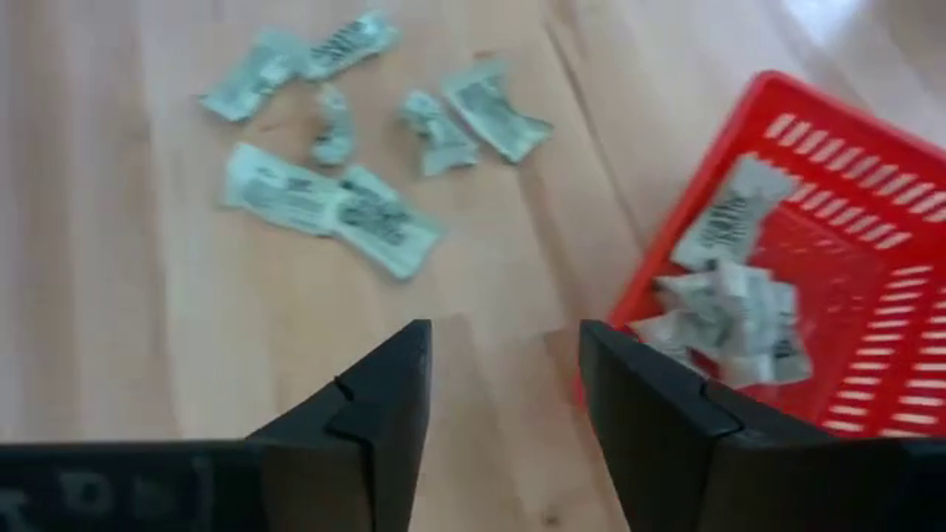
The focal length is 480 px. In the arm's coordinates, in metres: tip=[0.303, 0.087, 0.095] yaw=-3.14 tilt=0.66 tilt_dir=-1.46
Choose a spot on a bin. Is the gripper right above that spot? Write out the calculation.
Bin: pixel (850, 154)
Going straight down, the gripper lands at: (516, 378)
Error right in the image ≈ 0.136 m
Error up in the image ≈ 0.086 m
Image right, in the arm's axes = (cos(yaw), sin(yaw)) = (cos(-3.14), sin(-3.14)) = (-1.000, -0.002)
Image up, in the arm's axes = (-sin(yaw), cos(yaw)) = (0.002, -1.000)
Move = error right * image right + error up * image up = 0.136 * (-1.000, -0.002) + 0.086 * (0.002, -1.000) = (-0.136, -0.086) m
New position = tip + move = (0.303, 0.087) + (-0.136, -0.086) = (0.167, 0.001) m
Distance to move = sqrt((-0.136)^2 + (-0.086)^2) = 0.161 m
Lined up (within 0.02 m)? 0.161 >= 0.02, so no
